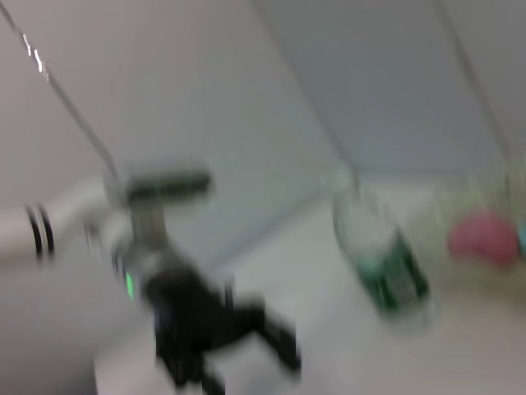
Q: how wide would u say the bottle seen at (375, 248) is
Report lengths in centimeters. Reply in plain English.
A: The physical width of the bottle seen at (375, 248) comes out to 6cm.
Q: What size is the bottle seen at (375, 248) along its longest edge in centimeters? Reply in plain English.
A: The span of the bottle seen at (375, 248) along its longest direction is 15cm.
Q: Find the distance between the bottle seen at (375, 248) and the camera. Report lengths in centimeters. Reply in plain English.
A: The bottle seen at (375, 248) is at a depth of 46cm.
